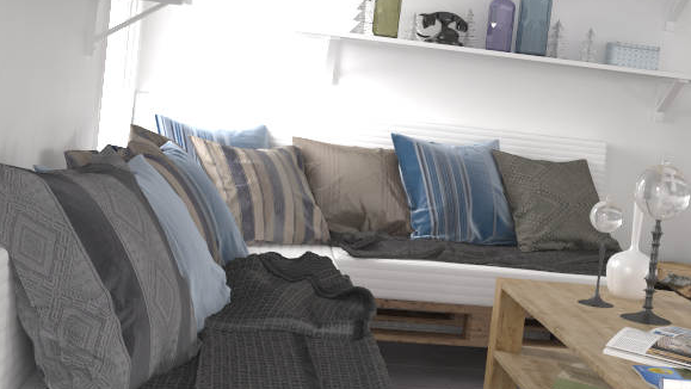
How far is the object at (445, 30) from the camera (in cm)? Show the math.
Opposite edges: (422, 27), (467, 27)
Physical span: about 19.2 cm
Span in the image = 467 - 422 = 45 px
Focal length: about 1060 px
Depth = focal length * physical span / span in the image = 1060 * 19.2 / 45 = 452.3 cm
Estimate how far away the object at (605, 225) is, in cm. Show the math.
Opposite edges: (608, 199), (596, 307)
Physical span: about 31.9 cm
Span in the image = sqrt((608 - 596)^2 + (307 - 199)^2) = 109 px
Depth = focal length * physical span / span in the image = 1060 * 31.9 / 109 = 310.2 cm
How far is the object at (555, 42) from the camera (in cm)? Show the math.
Opposite edges: (559, 21), (555, 58)
Physical span: about 16.3 cm
Span in the image = sqrt((559 - 555)^2 + (58 - 21)^2) = 37 px
Depth = focal length * physical span / span in the image = 1060 * 16.3 / 37 = 467.0 cm
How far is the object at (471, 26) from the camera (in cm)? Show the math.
Opposite edges: (471, 8), (471, 47)
Physical span: about 16.9 cm
Span in the image = 47 - 8 = 39 px
Depth = focal length * physical span / span in the image = 1060 * 16.9 / 39 = 459.3 cm
